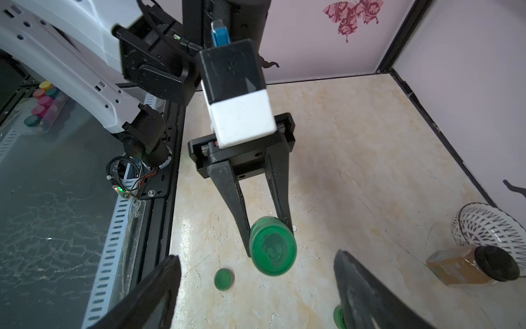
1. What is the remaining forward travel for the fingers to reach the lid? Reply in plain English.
1.0 inches.
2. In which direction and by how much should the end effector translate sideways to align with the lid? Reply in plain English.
Looks like 0.4 inches right.
